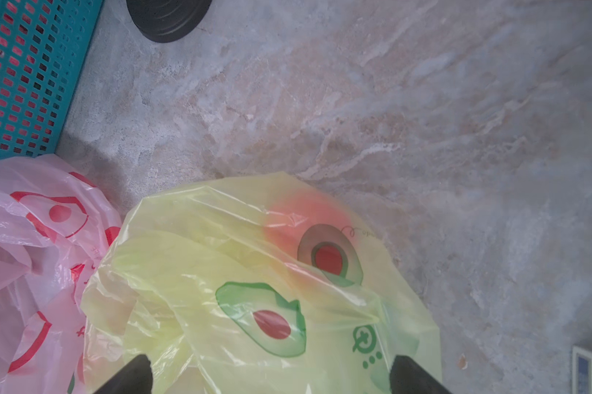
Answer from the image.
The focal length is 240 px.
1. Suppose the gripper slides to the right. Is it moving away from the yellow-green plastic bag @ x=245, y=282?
Yes
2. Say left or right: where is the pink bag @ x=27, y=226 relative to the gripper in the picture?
left
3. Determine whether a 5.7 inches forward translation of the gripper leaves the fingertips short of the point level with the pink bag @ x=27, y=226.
Yes
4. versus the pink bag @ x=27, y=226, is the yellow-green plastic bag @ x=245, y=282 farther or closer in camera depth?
closer
